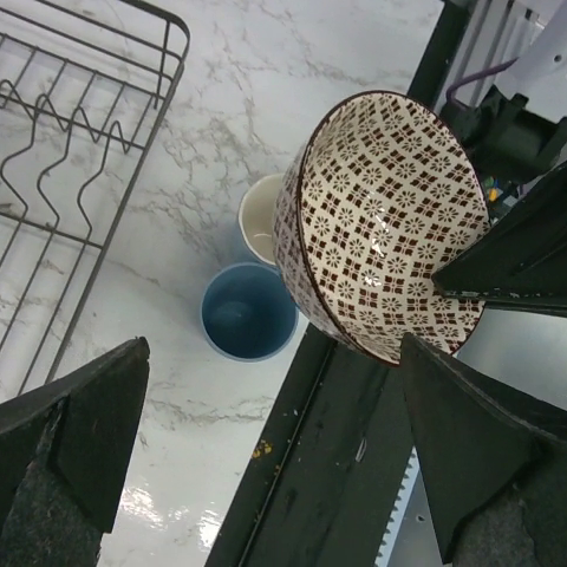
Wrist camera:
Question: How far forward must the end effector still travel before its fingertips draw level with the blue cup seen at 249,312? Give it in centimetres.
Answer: 18.9

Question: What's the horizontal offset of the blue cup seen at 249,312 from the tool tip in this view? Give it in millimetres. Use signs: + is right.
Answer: -26

